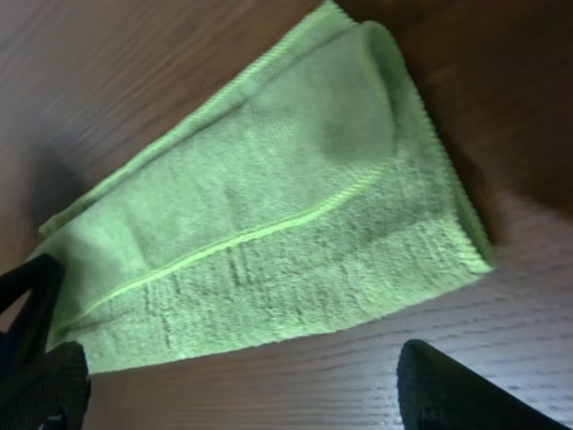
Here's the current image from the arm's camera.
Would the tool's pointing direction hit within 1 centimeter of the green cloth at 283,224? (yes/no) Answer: no
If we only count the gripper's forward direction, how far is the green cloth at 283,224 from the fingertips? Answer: The green cloth at 283,224 is 9.5 centimeters ahead.
